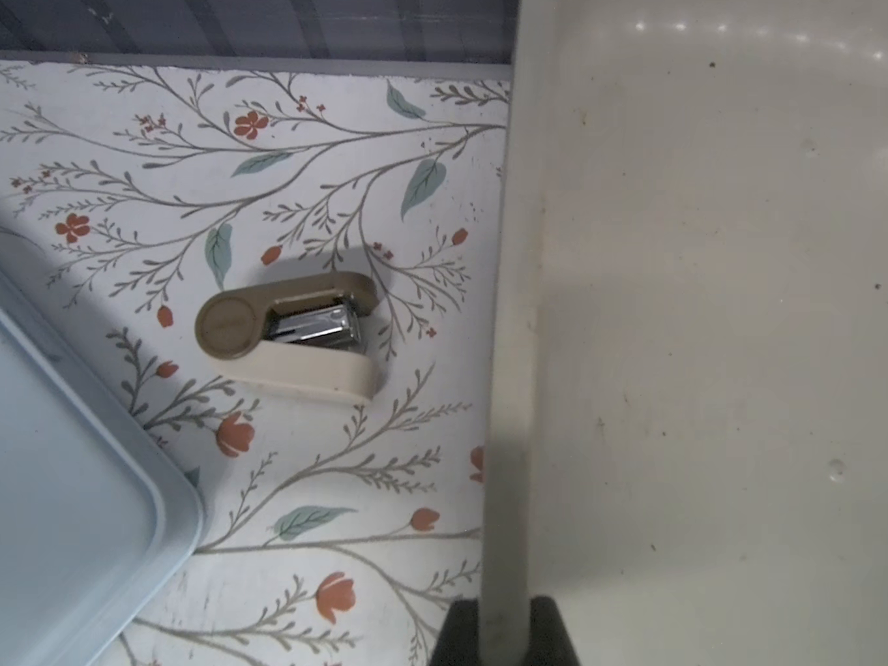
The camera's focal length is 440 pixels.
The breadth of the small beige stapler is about 0.041 m.
